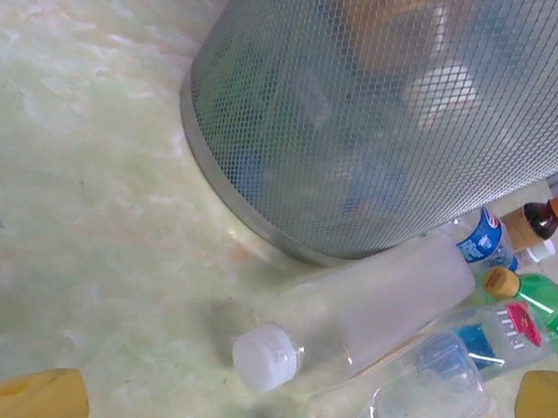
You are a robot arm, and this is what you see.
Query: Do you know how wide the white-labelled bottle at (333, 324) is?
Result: Maybe 5.5 centimeters.
